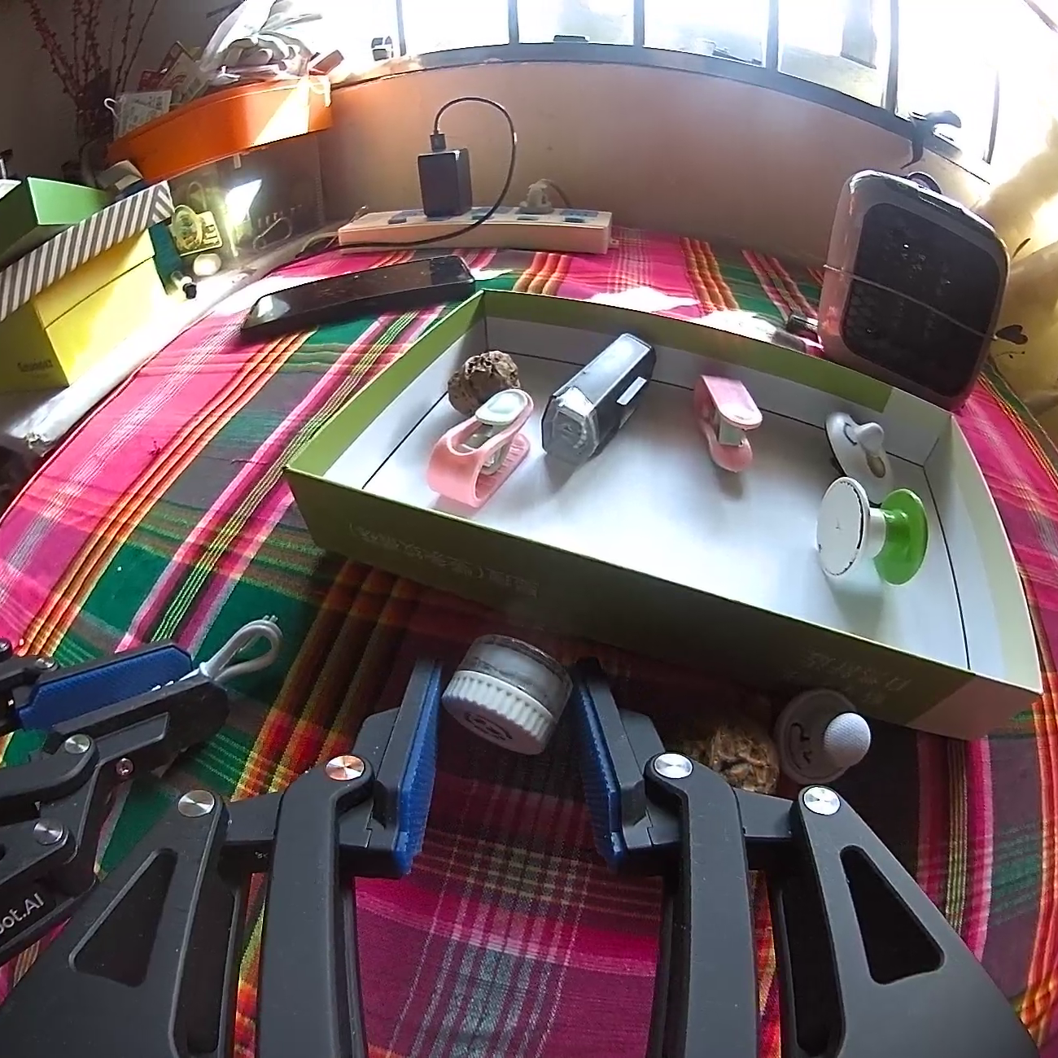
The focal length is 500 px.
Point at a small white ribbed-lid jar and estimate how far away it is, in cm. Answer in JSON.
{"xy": [507, 692], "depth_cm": 10.2}
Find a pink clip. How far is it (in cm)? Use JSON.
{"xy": [729, 413], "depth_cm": 16.4}
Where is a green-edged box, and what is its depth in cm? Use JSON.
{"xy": [648, 548], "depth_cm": 15.6}
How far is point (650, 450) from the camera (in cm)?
18.6
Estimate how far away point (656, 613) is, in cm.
11.5
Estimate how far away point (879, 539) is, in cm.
12.5
